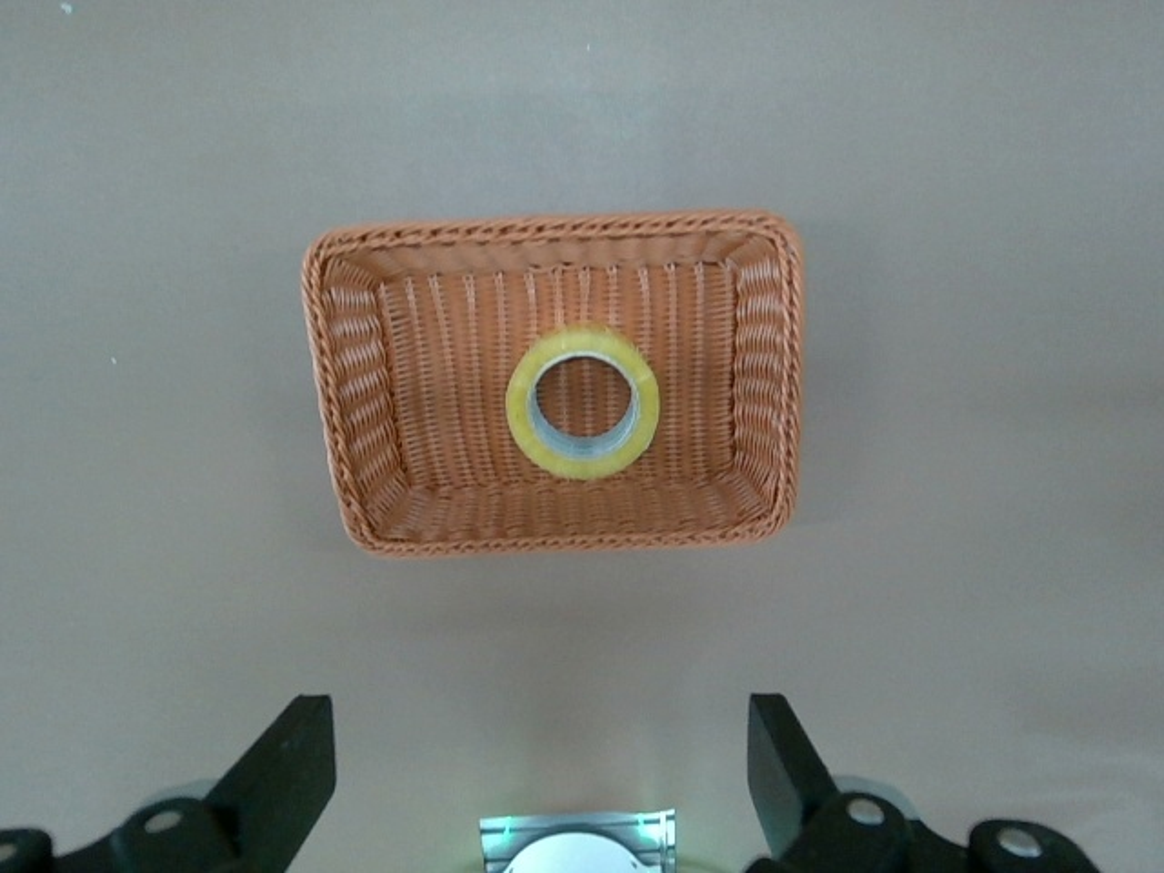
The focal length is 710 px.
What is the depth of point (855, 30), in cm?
49.5
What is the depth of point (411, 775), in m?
0.669
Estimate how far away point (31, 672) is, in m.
0.629
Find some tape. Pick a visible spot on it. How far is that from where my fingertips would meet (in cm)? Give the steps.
Where the fingertips would meet: at (543, 711), depth ≈ 16.4 cm
Tape: at (582, 457), depth ≈ 52.8 cm
Ahead = object depth - fingertip depth = 52.8 - 16.4 = 36.4 cm
Right of the fingertips ≈ 0.7 cm
Down from the fingertips ≈ -5.3 cm
Straight-line distance = √(ahead² + right² + down²) = √(36.4² + 0.7² + (-5.3)²) = 36.8 cm
